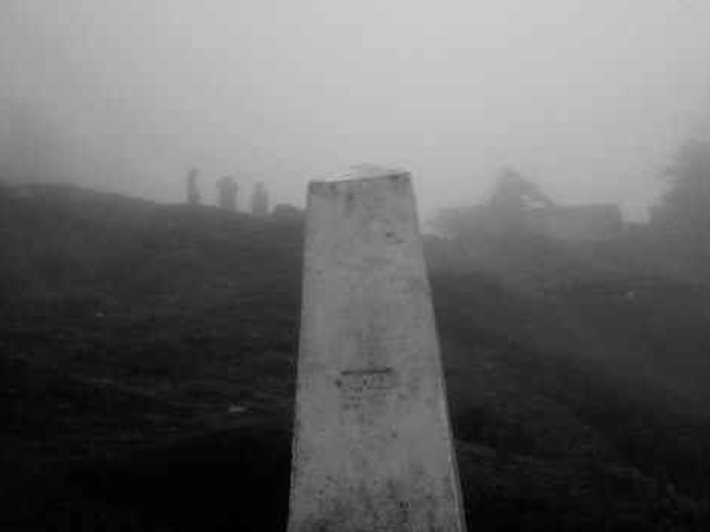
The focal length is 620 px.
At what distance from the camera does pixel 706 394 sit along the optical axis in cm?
1938

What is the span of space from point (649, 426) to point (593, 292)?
14.2 meters

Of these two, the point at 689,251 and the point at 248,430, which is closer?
the point at 248,430

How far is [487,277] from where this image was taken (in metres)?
27.8

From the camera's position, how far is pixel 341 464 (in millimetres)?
3419

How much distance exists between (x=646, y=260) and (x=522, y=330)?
18.3 m

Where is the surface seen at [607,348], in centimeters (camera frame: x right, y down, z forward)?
(897, 296, 2278)

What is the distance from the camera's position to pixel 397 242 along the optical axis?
3.80m

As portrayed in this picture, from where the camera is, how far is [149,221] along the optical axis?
3292cm

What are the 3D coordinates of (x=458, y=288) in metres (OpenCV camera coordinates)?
(4.14, 0.89, 25.28)

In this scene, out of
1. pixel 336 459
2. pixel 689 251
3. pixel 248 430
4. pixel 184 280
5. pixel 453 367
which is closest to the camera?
pixel 336 459

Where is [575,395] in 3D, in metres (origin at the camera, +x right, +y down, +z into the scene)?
(5.74, 3.40, 16.63)

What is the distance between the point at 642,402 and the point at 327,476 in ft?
48.8

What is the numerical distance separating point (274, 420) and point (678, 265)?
32149mm

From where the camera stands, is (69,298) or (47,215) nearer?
(69,298)

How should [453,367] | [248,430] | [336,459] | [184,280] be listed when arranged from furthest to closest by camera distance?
[184,280] > [453,367] > [248,430] > [336,459]

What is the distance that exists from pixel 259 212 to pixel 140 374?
28938mm

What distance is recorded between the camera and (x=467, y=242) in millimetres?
40720

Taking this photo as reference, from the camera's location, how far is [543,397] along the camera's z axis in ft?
53.5

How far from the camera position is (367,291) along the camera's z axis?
372 centimetres

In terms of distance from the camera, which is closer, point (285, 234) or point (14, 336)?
point (14, 336)

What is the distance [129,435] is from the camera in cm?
952

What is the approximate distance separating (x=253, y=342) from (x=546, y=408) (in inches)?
312
